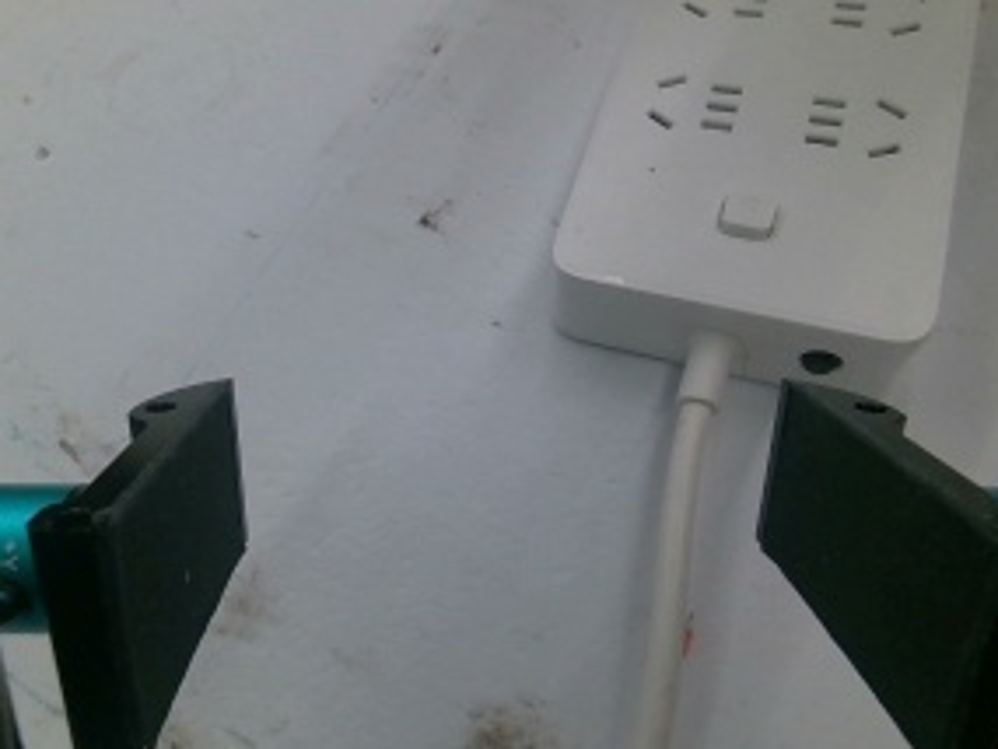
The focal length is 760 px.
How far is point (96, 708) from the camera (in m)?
0.075
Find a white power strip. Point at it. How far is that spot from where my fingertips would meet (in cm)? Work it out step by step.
Where the fingertips would meet: pixel (499, 470), depth ≈ 11.4 cm
White power strip: pixel (758, 229), depth ≈ 17.7 cm
Ahead = object depth - fingertip depth = 17.7 - 11.4 = 6.3 cm
Right of the fingertips ≈ 6.6 cm
Down from the fingertips ≈ -5.2 cm
Distance = √(ahead² + right² + down²) = √(6.3² + 6.6² + (-5.2)²) = 10.5 cm
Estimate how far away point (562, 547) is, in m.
0.186
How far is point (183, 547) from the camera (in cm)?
8.8
